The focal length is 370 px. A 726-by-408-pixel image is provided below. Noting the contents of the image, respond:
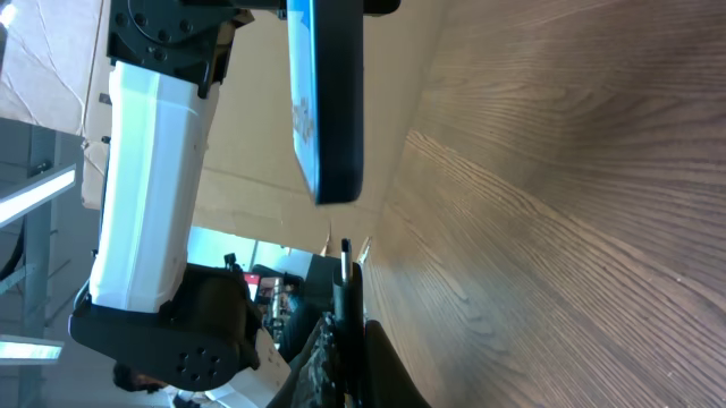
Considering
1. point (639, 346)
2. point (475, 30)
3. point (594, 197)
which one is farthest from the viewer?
point (475, 30)

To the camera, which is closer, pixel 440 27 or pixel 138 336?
pixel 138 336

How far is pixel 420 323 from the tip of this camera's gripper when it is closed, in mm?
545

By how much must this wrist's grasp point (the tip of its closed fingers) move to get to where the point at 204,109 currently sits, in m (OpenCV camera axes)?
(-0.102, -0.096, 0.148)

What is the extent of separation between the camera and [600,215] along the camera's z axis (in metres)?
0.331

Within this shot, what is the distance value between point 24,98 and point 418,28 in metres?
0.870

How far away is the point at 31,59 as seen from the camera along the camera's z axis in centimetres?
76.6

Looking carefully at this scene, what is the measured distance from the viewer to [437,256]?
0.606m

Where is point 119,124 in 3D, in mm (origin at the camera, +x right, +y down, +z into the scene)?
(-152, -50, 232)

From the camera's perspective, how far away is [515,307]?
40.8 cm

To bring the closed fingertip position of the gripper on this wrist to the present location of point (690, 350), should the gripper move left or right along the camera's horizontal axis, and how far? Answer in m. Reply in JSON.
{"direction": "right", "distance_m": 0.222}

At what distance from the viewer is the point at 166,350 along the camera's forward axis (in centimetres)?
28.3

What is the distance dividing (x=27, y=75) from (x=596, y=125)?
3.410ft

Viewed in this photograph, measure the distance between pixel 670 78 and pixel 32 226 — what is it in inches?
212.65

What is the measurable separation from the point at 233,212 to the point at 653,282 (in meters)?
0.841

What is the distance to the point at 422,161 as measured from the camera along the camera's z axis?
75.3 centimetres

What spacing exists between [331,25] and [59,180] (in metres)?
4.940

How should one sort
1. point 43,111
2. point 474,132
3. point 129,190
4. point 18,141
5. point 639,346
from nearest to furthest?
point 129,190
point 639,346
point 474,132
point 43,111
point 18,141

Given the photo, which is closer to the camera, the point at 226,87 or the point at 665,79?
the point at 665,79

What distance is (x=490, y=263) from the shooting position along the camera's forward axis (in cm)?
46.7

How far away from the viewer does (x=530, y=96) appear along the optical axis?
1.525 ft

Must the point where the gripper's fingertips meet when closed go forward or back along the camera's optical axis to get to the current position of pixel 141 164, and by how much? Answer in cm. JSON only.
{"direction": "forward", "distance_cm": 14.7}

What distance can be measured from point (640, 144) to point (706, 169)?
0.057 m

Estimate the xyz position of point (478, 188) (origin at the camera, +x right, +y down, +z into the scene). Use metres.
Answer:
(0.172, -0.019, 0.535)

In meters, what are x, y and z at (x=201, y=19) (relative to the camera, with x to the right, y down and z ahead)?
(-0.091, -0.105, 0.210)

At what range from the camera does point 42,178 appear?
373.8cm

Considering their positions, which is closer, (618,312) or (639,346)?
(639,346)
